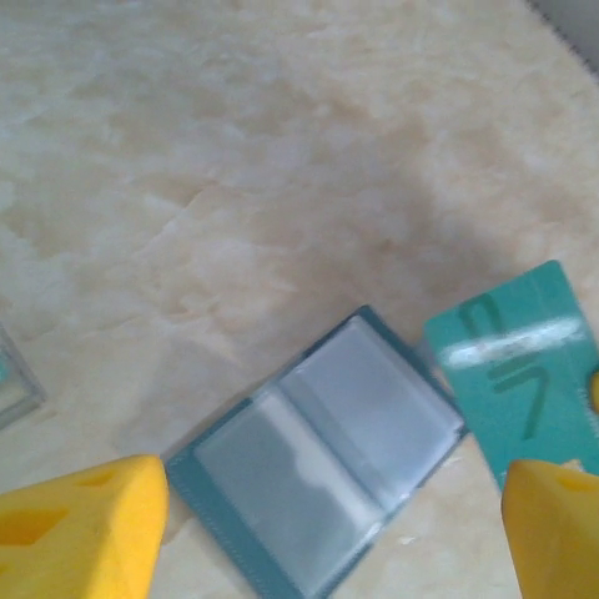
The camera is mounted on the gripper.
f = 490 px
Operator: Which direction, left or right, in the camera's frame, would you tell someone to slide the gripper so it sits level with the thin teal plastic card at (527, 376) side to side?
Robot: right
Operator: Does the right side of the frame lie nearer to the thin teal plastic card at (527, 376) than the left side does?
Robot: yes
